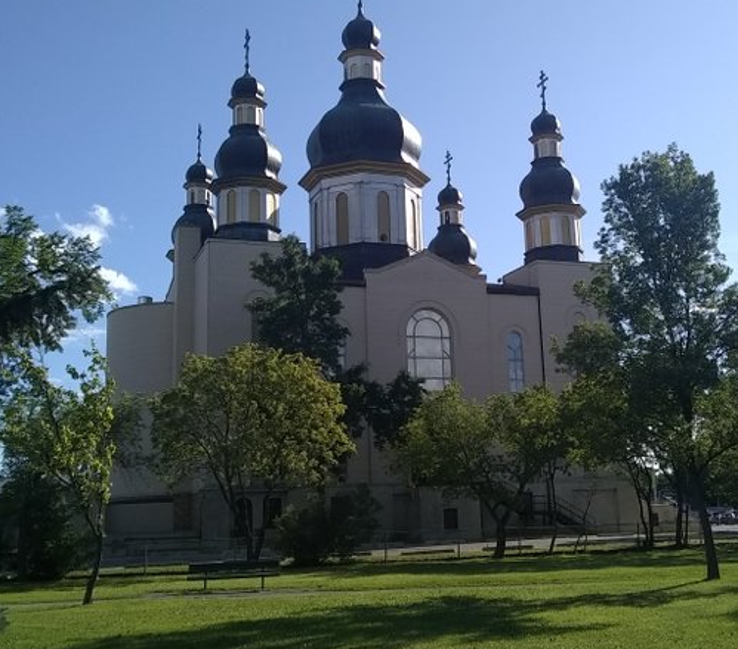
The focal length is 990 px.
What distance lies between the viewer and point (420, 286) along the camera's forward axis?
2011 inches

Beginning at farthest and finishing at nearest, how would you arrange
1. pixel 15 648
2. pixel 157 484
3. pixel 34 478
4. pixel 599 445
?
1. pixel 157 484
2. pixel 34 478
3. pixel 599 445
4. pixel 15 648

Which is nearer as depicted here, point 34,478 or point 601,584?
point 601,584

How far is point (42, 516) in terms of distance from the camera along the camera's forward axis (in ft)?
99.1

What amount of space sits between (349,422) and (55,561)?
1521cm

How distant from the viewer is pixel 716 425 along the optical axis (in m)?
22.5

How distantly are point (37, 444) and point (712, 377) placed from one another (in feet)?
49.5

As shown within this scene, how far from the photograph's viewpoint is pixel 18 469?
32855 mm

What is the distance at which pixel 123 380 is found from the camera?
169 ft

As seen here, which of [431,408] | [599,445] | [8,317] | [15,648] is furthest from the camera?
[431,408]

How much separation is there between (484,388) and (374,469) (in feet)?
24.9

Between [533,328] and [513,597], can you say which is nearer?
[513,597]

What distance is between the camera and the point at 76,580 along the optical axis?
29488mm

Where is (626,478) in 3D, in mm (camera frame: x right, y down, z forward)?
(12382, 7394, 47801)

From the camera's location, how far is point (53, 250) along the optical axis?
24.2m

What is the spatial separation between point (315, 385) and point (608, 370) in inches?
525

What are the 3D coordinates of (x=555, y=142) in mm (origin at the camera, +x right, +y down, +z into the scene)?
(11377, -11106, 60177)

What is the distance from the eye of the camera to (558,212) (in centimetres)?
5828

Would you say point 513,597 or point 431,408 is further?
point 431,408

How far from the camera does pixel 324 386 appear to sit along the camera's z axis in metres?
33.9

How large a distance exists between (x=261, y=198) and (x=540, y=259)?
16050 mm

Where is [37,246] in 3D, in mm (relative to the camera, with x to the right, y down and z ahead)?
(-8741, -2070, 26132)

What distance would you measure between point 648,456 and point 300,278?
1682 cm
